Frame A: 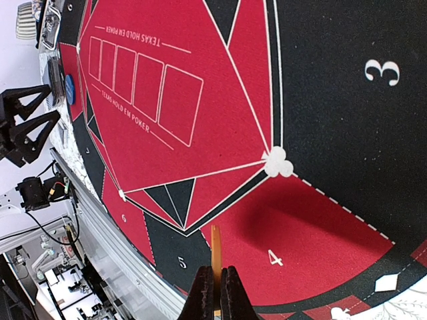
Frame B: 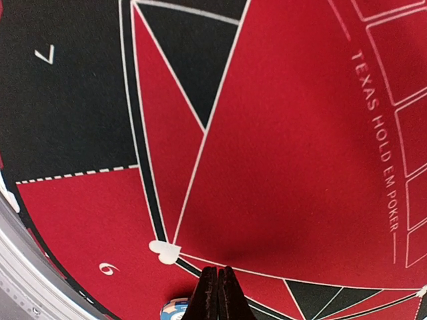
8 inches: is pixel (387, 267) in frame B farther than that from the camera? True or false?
False
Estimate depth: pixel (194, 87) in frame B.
About 3 inches.
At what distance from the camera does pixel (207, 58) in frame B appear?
Depth: 3 inches.
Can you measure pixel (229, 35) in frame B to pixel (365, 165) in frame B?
Around 3 inches.
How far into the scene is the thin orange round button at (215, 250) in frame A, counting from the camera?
Roughly 4 inches.
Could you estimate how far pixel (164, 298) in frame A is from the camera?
Looks like 12 inches.
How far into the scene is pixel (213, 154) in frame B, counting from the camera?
I'd estimate 3 inches.
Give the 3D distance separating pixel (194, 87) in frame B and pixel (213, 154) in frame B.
approx 1 inch
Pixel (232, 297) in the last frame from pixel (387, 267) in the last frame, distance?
4 inches
